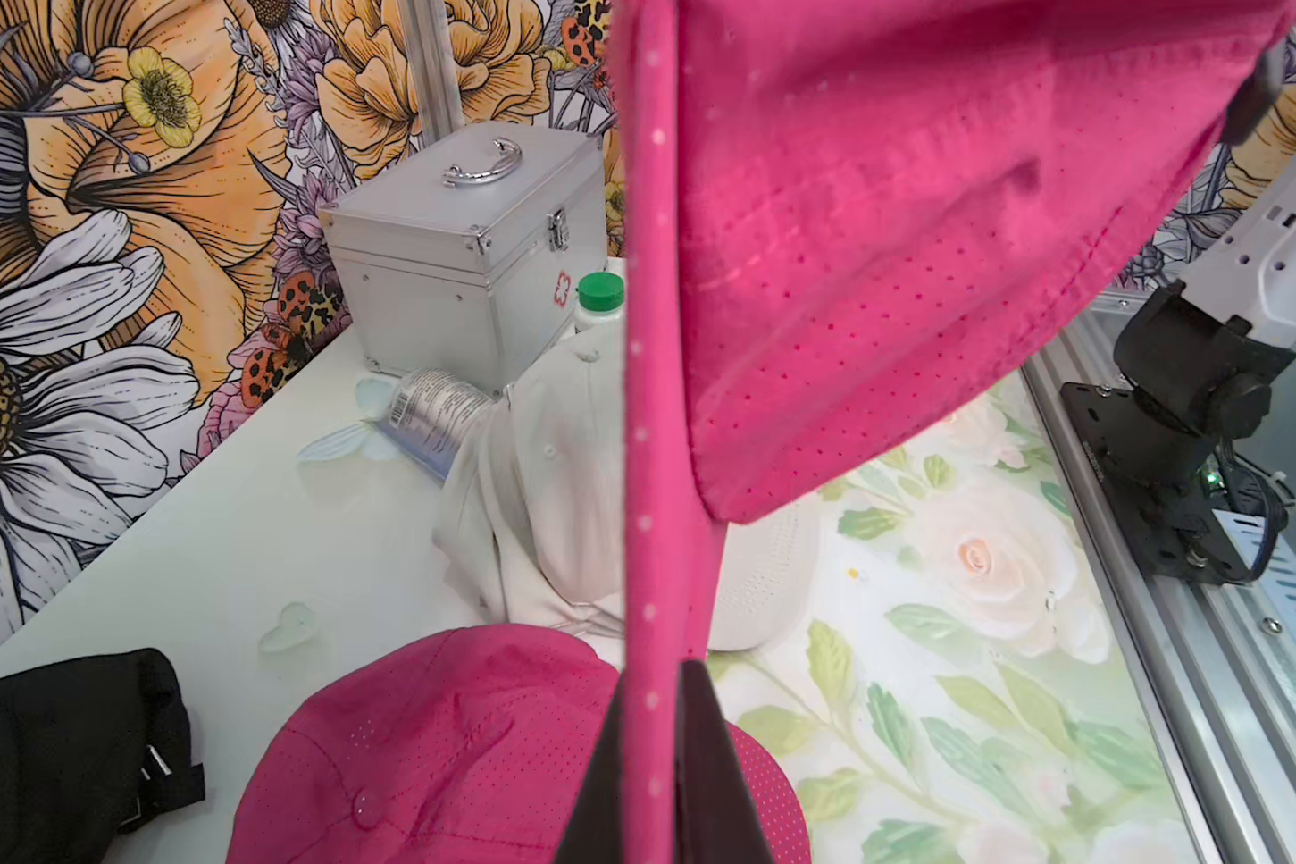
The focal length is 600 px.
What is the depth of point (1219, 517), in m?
0.472
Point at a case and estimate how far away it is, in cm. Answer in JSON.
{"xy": [467, 240], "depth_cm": 47.4}
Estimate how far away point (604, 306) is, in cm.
51.1
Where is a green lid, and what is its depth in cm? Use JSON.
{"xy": [598, 289], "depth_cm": 51.7}
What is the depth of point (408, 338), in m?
0.554
